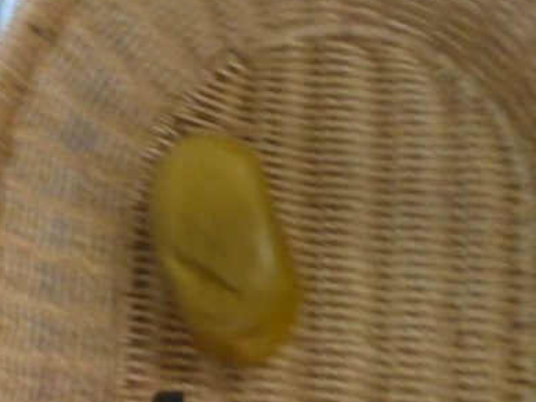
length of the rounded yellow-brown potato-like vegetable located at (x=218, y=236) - 88mm
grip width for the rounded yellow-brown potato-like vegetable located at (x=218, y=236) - 46mm
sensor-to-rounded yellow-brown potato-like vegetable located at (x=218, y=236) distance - 305mm
